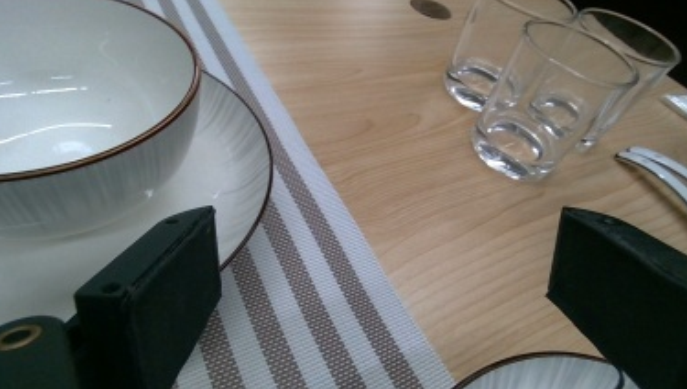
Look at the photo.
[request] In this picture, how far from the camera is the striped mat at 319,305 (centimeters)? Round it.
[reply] 19 cm
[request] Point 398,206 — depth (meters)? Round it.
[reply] 0.24 m
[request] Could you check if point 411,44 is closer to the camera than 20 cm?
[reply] no
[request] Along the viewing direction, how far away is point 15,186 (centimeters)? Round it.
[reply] 11 cm
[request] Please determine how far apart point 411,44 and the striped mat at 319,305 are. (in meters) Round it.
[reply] 0.28 m
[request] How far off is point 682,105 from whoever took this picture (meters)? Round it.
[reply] 0.41 m
